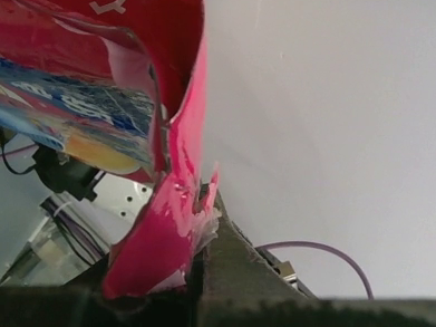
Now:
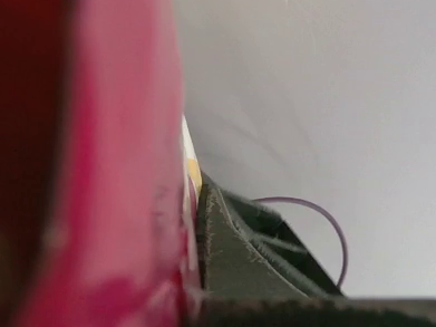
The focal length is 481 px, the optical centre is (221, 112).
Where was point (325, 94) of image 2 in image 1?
[318, 139]
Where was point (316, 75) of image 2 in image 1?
[309, 122]
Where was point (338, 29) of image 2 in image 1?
[328, 80]
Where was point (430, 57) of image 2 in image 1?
[413, 104]
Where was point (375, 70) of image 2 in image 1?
[363, 117]
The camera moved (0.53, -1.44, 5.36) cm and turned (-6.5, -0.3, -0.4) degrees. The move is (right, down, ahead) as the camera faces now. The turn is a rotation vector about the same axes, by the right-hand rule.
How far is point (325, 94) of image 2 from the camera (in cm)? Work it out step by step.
Same point in image 1: (318, 139)
Lens distortion: small
Corrected for the turn = (318, 139) rotated by (6.5, 0.3, 0.4) degrees = (321, 85)
Shift in y = 85 - 94 = -9 px, too small to triangulate
Depth: about 70.1 cm
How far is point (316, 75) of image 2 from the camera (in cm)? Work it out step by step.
Same point in image 1: (309, 122)
Lens distortion: small
Corrected for the turn = (309, 122) rotated by (6.5, 0.3, 0.4) degrees = (312, 68)
Shift in y = 68 - 75 = -7 px, too small to triangulate
Depth: about 70.1 cm
